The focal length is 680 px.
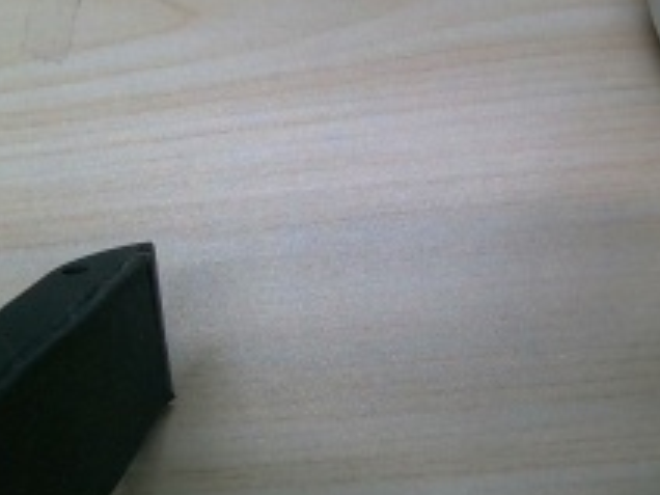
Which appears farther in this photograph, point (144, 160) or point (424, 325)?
point (144, 160)

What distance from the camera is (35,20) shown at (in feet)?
0.461

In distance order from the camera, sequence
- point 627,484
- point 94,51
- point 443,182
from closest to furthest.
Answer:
point 627,484 < point 443,182 < point 94,51

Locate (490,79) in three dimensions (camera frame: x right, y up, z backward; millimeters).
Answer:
(29, 31, -120)

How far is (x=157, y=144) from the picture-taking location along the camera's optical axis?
12.3 centimetres

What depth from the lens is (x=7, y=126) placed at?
0.129 metres

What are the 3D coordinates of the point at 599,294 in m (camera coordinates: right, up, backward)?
(0.041, -0.007, -0.099)

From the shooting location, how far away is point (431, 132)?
4.59 inches

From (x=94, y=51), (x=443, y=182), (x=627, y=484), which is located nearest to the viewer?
(x=627, y=484)

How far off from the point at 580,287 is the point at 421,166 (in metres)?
0.033

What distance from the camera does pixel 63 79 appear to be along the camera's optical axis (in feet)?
0.435

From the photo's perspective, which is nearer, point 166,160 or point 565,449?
point 565,449

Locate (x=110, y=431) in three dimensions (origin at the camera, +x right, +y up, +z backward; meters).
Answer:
(-0.024, -0.020, -0.078)

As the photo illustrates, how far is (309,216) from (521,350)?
0.132 feet

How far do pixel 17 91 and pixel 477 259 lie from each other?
0.090m

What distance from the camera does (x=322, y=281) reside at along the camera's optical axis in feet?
0.351

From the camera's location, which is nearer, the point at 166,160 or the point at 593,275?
the point at 593,275

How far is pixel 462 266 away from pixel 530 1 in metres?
0.059

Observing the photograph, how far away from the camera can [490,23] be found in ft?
0.413

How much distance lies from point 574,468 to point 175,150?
0.083m

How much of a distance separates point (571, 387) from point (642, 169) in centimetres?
4.0

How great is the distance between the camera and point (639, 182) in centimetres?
10.7

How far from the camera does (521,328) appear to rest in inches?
3.89
